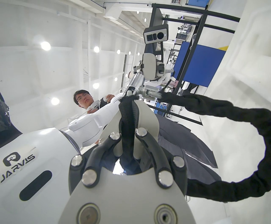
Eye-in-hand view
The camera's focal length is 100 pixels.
| the cylinder @ (148,92) z-depth (inches) | 4.8 |
| further back: the spot at pixel (80,19) or the spot at pixel (166,192) | spot at pixel (80,19) |
| less depth (the spot at pixel (147,173) vs the spot at pixel (72,39)) | spot at pixel (147,173) |
| the spot at pixel (122,210) camera range (inches) | 1.8 |
| the spot at pixel (235,140) depth (from camera) (inches) | 10.5 |
| the cylinder @ (148,92) / the spot at pixel (147,173) distance (inches) | 3.3 |
| depth at the spot at pixel (37,39) (inches) | 74.7 |
